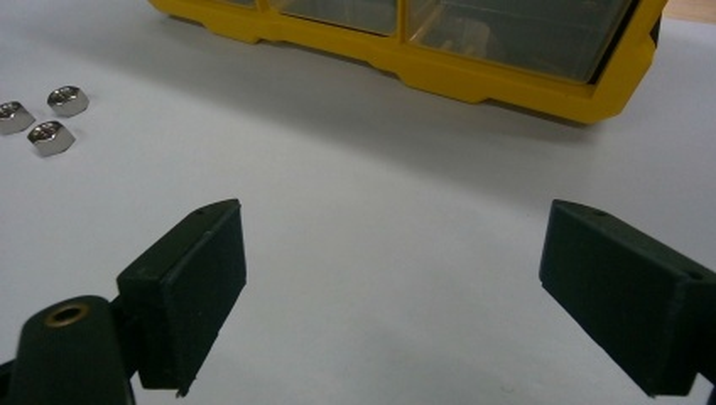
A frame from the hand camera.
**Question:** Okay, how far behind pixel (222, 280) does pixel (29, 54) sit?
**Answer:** 24.2 centimeters.

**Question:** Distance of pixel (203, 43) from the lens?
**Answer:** 31.7 centimeters.

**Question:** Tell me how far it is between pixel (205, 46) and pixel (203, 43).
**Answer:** 0.7 centimeters.

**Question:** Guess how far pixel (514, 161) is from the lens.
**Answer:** 21.1 centimeters.

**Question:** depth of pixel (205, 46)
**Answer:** 31.3 centimeters.

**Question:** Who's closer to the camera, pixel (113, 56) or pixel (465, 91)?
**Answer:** Pixel (465, 91).

